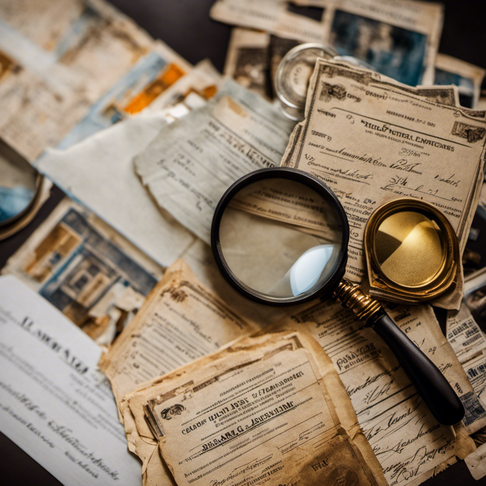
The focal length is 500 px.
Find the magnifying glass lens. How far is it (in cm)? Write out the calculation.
Pixel: (280, 238)
Edge pixels: (225, 208), (336, 267)
Apparent span = sqrt((336 - 225)^2 + (267 - 208)^2) = 126 px
Actual span ≈ 7.2 cm
Distance from the camera = focal length * actual span / apparent span = 500 * 7.2 / 126 = 28.6 cm
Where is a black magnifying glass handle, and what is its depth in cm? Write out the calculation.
Pixel: (405, 355)
Edge pixels: (342, 281), (460, 419)
Apparent span = sqrt((460 - 342)^2 + (419 - 281)^2) = 182 px
Actual span ≈ 9.9 cm
Distance from the camera = focal length * actual span / apparent span = 500 * 9.9 / 182 = 27.2 cm
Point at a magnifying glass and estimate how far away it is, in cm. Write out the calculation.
Pixel: (310, 262)
Edge pixels: (230, 186), (463, 408)
Apparent span = sqrt((463 - 230)^2 + (408 - 186)^2) = 322 px
Actual span ≈ 18.1 cm
Distance from the camera = focal length * actual span / apparent span = 500 * 18.1 / 322 = 28.1 cm
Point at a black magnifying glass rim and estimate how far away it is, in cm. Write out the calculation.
Pixel: (311, 185)
Edge pixels: (255, 171), (306, 301)
Apparent span = sqrt((306 - 255)^2 + (301 - 171)^2) = 140 px
Actual span ≈ 7.6 cm
Distance from the camera = focal length * actual span / apparent span = 500 * 7.6 / 140 = 27.1 cm
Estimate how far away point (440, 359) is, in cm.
29.6
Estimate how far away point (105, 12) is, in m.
0.333
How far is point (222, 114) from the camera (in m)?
0.312
